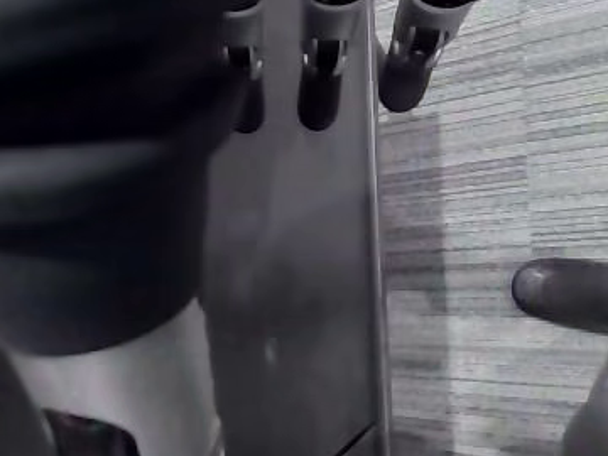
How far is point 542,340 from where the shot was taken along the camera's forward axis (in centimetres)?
56.7

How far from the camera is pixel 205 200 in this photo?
6.4cm

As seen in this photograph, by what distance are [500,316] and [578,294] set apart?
0.251ft

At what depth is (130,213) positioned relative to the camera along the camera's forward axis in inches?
2.04

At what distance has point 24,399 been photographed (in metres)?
0.120

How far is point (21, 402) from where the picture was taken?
0.119 metres

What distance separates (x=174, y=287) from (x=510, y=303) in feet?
1.893

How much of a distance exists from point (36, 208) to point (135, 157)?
0.035 ft

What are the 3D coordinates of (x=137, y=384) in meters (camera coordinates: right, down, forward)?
(-0.020, 0.019, 0.058)

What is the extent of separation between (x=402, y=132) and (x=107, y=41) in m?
0.623

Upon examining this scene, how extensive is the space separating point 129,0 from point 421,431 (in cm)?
64.2

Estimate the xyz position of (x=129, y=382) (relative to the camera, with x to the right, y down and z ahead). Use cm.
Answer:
(-2.1, 1.8, 5.8)

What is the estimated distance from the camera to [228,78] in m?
0.068

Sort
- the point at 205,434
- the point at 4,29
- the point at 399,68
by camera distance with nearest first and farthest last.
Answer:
the point at 4,29 < the point at 205,434 < the point at 399,68

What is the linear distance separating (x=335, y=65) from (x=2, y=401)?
136 millimetres

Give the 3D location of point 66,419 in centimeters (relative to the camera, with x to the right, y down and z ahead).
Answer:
(-2.9, 2.4, 6.0)

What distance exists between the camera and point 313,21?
147 mm

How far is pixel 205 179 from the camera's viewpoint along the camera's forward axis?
2.51 inches

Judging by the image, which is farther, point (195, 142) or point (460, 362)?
point (460, 362)

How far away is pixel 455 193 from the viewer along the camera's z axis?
0.613 meters

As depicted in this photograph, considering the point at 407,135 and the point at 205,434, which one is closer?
the point at 205,434

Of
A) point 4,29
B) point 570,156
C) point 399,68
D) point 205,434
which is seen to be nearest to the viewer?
point 4,29

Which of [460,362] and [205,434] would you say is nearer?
[205,434]
